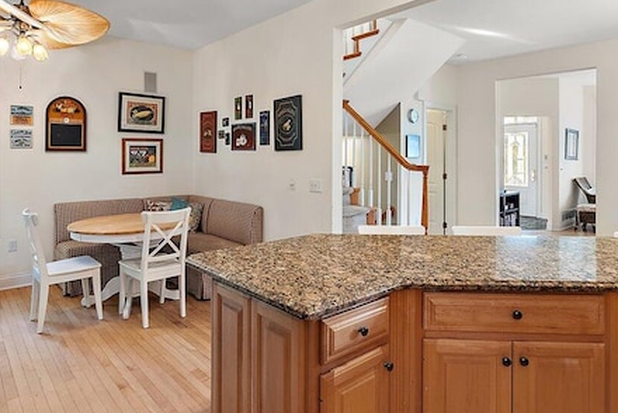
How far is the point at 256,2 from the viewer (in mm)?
3713

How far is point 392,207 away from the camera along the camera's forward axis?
16.7ft

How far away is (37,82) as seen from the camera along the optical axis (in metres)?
4.38

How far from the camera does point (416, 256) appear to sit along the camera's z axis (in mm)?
1896

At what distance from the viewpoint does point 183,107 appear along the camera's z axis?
548 centimetres

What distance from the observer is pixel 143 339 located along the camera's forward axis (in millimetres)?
3291

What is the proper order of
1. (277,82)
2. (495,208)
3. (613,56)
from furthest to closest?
(495,208), (613,56), (277,82)

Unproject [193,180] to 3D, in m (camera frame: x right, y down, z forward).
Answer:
(-1.54, -0.35, 5.66)

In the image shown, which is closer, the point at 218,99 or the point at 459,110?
the point at 218,99

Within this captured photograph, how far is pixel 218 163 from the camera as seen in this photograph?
515cm

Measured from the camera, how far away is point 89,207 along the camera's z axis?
4.75 meters

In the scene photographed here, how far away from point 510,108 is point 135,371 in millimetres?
8242

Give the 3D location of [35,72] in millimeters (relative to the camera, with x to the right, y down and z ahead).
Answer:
(-2863, -1407, 4356)

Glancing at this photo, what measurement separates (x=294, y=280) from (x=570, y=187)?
853 cm

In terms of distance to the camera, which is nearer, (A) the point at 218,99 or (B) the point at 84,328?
(B) the point at 84,328

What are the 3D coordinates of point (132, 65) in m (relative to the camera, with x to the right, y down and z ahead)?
(-2.11, -1.69, 5.01)

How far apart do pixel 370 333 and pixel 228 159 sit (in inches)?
150

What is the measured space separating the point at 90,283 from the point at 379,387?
3.48 m

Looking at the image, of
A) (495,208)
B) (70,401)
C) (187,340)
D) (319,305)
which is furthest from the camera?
(495,208)

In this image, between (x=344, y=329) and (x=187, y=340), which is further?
(x=187, y=340)

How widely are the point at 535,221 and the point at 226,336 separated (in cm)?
858

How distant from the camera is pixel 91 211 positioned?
4762 mm

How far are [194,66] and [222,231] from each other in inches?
89.4
